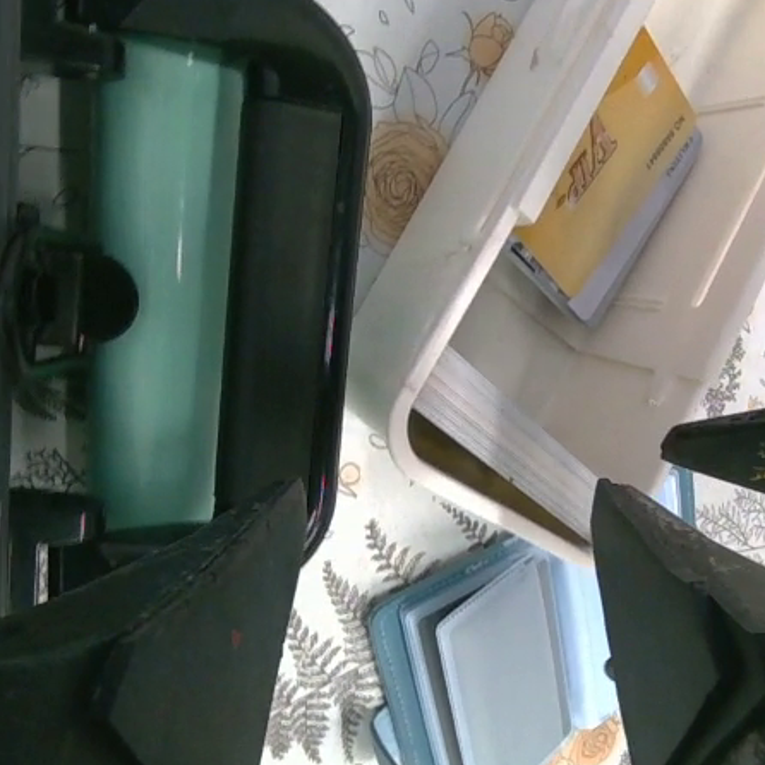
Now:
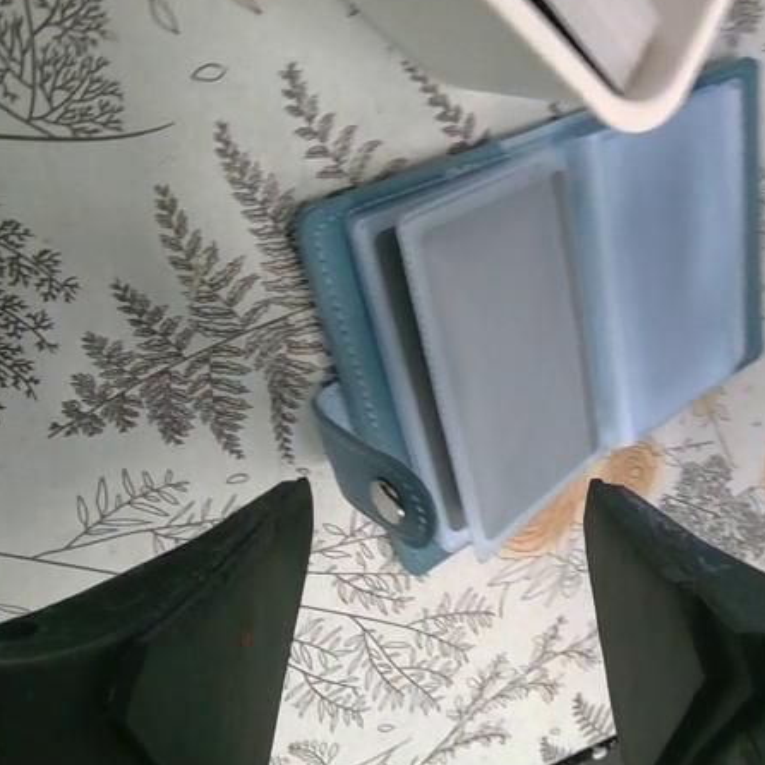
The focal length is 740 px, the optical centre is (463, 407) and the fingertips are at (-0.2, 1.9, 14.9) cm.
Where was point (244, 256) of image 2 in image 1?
[333, 636]
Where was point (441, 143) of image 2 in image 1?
[464, 545]
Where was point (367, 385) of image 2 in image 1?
[406, 709]
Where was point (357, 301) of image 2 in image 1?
[404, 659]
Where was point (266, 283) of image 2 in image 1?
[346, 650]
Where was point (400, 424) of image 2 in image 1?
[428, 739]
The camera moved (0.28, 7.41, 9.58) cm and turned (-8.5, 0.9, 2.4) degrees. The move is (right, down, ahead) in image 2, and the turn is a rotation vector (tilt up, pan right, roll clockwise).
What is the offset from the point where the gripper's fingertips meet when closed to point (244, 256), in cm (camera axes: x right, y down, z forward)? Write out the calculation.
In image 1: (333, 636)
Lens distortion: small
With the camera's turn undone = (333, 636) rotated by (8.5, -0.9, -2.4) degrees = (333, 526)
Disparity in y = 526 - 256 = 270 px
Pixels from centre = 526 - 407 = 119 px
Depth = (focal length * move down - pixels from centre * move ahead) / disparity = (740 * 7.41 - 119 * 9.58) / 270 = (5483.4 - 1140.02) / 270 = 4343.38 / 270 = 16.1 cm
Right of the camera = (x - centre x) * depth / focal length = (244 - 463) * 16.1 / 740 = -4.8 cm
Down from the camera = (y - centre y) * depth / focal length = (256 - 407) * 16.1 / 740 = -3.3 cm
Offset = (right, down, depth) - fingertips = (-4.8, -3.3, 16.1) - (-0.2, 1.9, 14.9) = (-4.6, -5.2, 1.2) cm
If I closed now, would that point be between the fingertips? no
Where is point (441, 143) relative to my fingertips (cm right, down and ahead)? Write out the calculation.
In image 1: (464, 545)
Lens distortion: small
With the camera's turn undone = (464, 545) rotated by (8.5, -0.9, -2.4) degrees = (456, 434)
Disparity in y = 434 - 143 = 291 px
Pixels from centre = 434 - 407 = 27 px
Depth = (focal length * move down - pixels from centre * move ahead) / disparity = (740 * 7.41 - 27 * 9.58) / 291 = (5483.4 - 258.66) / 291 = 5224.74 / 291 = 18.0 cm
Right of the camera = (x - centre x) * depth / focal length = (441 - 463) * 18.0 / 740 = -0.5 cm
Down from the camera = (y - centre y) * depth / focal length = (143 - 407) * 18.0 / 740 = -6.4 cm
Offset = (right, down, depth) - fingertips = (-0.5, -6.4, 18.0) - (-0.2, 1.9, 14.9) = (-0.3, -8.3, 3.1) cm
If I closed now, would that point be between the fingertips? no
